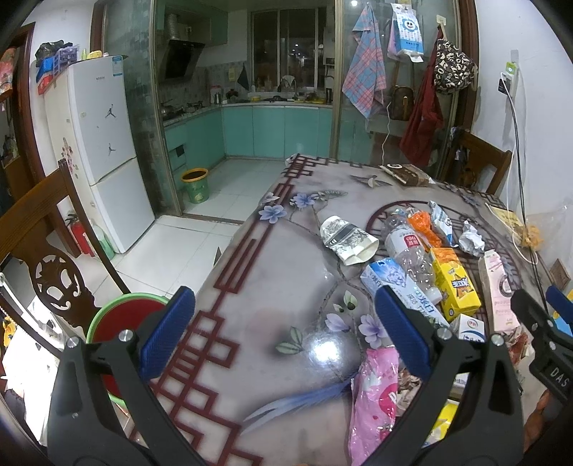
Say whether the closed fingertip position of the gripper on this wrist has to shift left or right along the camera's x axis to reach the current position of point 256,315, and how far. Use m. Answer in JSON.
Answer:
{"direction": "left", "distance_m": 0.038}

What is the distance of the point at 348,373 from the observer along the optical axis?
20.8 cm

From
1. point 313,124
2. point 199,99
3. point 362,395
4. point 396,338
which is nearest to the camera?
point 396,338

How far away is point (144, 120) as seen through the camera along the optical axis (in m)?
1.292

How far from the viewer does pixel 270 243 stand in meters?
0.394

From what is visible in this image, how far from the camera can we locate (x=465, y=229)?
38.4cm

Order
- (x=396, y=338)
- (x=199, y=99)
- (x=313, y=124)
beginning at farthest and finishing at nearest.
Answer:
1. (x=199, y=99)
2. (x=313, y=124)
3. (x=396, y=338)

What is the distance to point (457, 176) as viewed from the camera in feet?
2.798

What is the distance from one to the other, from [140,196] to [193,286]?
2.958 ft

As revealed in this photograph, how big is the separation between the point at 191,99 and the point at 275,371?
3.175m

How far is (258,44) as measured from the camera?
92.77 inches

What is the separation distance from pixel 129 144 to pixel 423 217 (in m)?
1.787

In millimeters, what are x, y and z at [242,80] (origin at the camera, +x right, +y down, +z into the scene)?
(-623, -2097, 2652)

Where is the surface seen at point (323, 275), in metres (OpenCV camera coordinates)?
(0.059, 0.078, 0.334)

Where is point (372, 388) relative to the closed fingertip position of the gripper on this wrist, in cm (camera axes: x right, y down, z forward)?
(8.0, 11.4, 1.9)

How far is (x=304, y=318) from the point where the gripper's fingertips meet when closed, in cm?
17.1

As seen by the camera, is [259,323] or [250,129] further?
[250,129]

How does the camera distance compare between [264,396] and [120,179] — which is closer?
[264,396]

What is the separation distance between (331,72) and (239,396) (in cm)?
317.0

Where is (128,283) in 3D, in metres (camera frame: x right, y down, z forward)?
(-1.061, 0.391, 1.177)

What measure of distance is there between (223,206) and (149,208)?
0.673 metres

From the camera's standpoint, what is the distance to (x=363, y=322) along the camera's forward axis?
10.37 inches

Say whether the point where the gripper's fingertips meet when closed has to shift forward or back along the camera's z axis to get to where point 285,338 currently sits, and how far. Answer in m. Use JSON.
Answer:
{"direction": "forward", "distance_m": 0.119}

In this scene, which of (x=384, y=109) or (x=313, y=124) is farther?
(x=313, y=124)

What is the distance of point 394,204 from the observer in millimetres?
509

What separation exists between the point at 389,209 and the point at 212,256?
3.939ft

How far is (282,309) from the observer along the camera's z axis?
285mm
